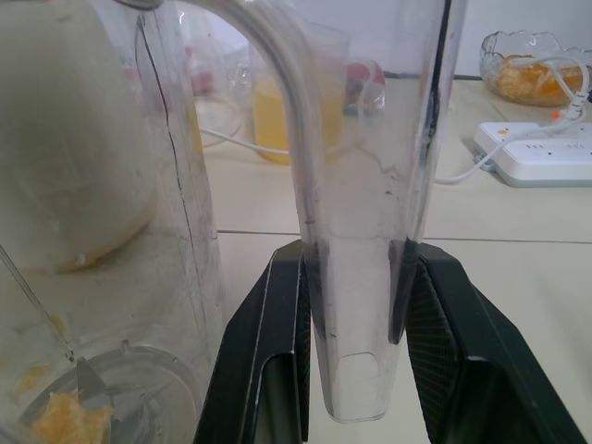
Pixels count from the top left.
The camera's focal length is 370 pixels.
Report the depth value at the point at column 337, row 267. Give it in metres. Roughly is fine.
0.07 metres

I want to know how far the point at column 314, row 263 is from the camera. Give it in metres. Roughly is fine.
0.08 metres

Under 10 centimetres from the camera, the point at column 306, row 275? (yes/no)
yes

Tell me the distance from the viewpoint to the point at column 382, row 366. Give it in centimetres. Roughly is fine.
10 centimetres

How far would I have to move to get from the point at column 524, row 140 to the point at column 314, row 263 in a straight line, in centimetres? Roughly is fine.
36 centimetres

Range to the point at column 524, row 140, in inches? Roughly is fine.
14 inches

